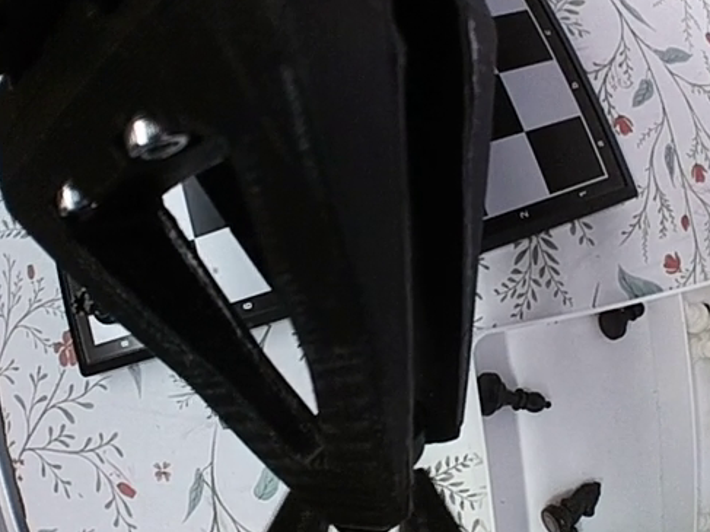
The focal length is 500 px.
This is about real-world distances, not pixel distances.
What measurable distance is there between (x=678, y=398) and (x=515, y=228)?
0.415 ft

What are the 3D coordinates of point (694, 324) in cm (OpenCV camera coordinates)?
(16.7, 3.1, 20.5)

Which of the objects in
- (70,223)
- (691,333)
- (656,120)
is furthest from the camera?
(656,120)

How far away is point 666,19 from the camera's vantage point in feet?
0.773

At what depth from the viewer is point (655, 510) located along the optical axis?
20.6cm

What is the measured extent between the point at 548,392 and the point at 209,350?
19.0cm

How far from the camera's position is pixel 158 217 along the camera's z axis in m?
0.074

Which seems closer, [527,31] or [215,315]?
[215,315]

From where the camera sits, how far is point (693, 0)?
236 millimetres

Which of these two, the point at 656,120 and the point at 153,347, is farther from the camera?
the point at 656,120

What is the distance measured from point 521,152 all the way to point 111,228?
190 millimetres

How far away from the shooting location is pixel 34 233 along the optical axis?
0.064 meters

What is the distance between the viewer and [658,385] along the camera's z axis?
212 mm

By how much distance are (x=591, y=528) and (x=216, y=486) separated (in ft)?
0.611

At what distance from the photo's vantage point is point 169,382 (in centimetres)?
22.6

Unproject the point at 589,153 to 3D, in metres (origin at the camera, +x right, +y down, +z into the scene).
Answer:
(0.111, -0.052, 0.212)

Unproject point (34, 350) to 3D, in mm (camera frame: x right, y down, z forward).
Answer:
(-175, 49, 231)

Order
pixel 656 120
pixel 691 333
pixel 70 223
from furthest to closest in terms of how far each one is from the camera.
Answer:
pixel 656 120, pixel 691 333, pixel 70 223

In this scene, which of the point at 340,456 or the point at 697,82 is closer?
the point at 340,456

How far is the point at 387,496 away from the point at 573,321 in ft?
0.597

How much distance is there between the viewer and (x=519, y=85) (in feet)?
0.712

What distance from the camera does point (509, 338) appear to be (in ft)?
0.723

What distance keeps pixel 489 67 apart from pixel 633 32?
23.5 cm
